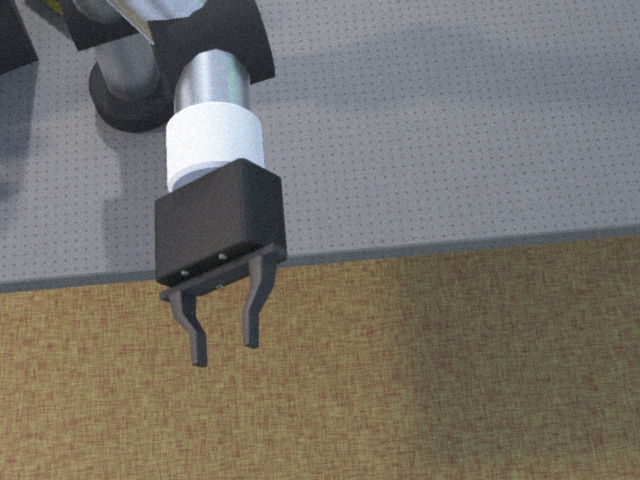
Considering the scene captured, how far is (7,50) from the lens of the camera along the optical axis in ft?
3.415

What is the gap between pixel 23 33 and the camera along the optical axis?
1.029 metres

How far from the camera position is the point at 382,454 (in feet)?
5.628

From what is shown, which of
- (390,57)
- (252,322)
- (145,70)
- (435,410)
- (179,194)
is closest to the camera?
(252,322)

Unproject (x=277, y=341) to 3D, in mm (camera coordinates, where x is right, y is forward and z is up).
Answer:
(-77, 1798, -184)

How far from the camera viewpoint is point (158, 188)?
1013mm

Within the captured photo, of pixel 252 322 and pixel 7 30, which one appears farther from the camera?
pixel 7 30

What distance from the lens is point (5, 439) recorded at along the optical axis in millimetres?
1736

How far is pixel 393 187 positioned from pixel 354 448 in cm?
82.4

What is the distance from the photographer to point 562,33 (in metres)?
1.079

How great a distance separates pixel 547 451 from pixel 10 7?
1.173 metres

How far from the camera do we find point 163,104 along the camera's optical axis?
1.014 metres

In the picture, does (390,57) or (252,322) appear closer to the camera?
(252,322)

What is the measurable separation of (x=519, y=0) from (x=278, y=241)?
579 millimetres

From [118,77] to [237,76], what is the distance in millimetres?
306

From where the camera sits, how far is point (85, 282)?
994 millimetres

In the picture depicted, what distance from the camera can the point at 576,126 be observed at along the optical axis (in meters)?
1.034

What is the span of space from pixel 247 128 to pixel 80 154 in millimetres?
403

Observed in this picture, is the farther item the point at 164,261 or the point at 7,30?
the point at 7,30

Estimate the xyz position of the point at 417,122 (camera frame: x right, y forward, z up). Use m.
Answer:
(0.102, 1.038, 0.123)

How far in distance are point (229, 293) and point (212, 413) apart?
226mm

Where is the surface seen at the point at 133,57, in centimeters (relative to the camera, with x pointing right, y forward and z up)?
(-17.9, 95.0, 17.5)

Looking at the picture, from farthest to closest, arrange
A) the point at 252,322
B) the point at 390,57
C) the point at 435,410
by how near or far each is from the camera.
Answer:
the point at 435,410
the point at 390,57
the point at 252,322
